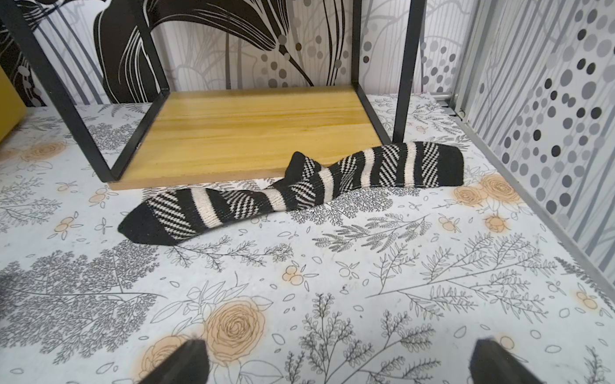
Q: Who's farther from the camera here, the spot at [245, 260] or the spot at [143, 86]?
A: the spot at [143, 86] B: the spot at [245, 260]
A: A: the spot at [143, 86]
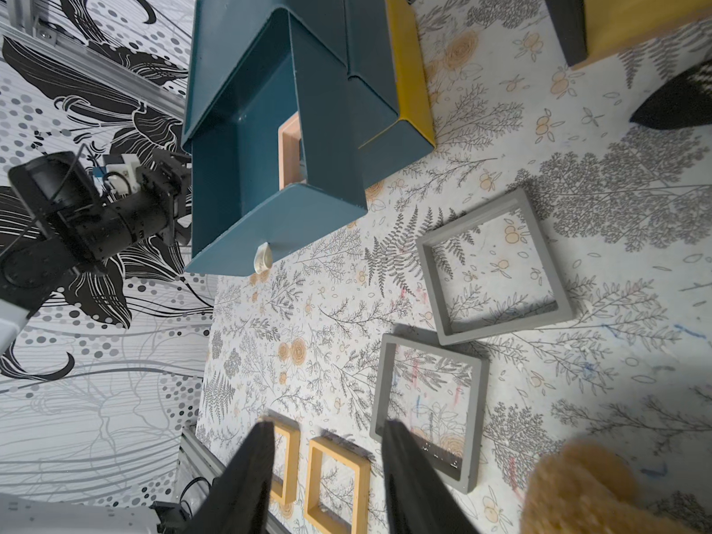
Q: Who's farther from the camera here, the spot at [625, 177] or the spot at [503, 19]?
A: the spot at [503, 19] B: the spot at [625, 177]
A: A: the spot at [503, 19]
